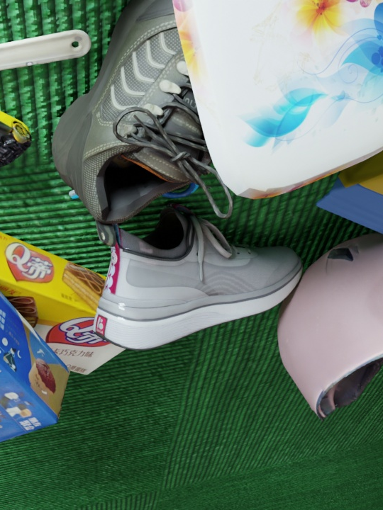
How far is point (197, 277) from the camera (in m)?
0.64
